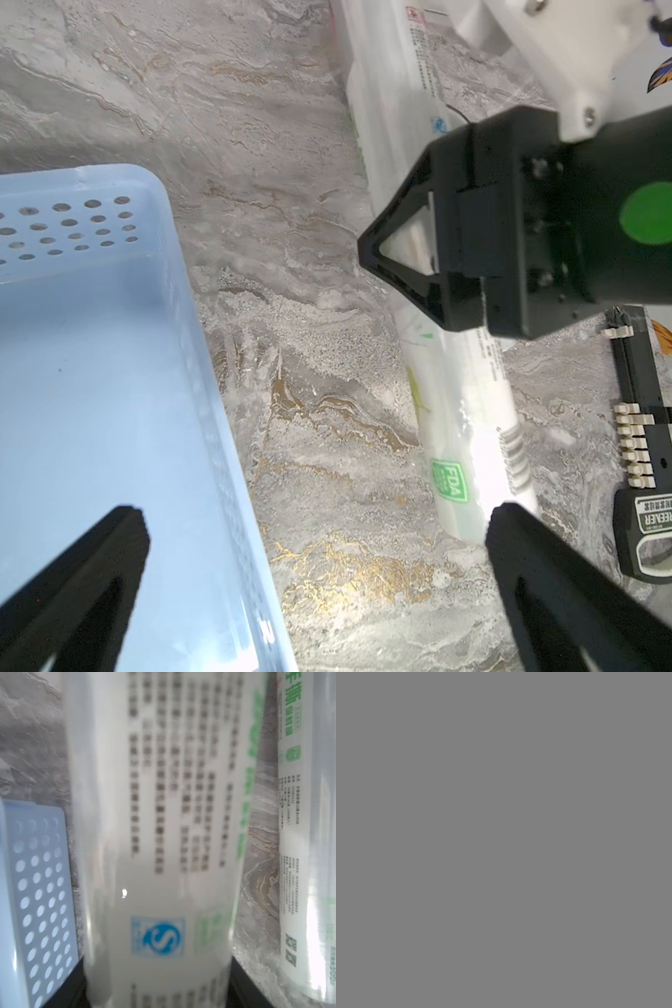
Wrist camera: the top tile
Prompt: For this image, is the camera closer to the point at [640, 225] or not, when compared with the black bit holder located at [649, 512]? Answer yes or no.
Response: yes

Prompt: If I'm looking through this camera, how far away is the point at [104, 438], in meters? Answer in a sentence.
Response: The point at [104, 438] has a depth from the camera of 0.234 m.

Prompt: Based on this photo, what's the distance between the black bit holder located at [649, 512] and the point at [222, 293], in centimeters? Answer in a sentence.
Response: Going straight from the black bit holder located at [649, 512] to the point at [222, 293] covers 44.9 cm.

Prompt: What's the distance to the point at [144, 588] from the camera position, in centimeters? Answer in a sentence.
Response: The point at [144, 588] has a depth from the camera of 22.9 cm.

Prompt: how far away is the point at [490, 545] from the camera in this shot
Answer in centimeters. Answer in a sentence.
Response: The point at [490, 545] sits 10.3 cm from the camera.

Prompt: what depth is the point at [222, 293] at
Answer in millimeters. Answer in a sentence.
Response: From where the picture was taken, the point at [222, 293] is about 282 mm away.

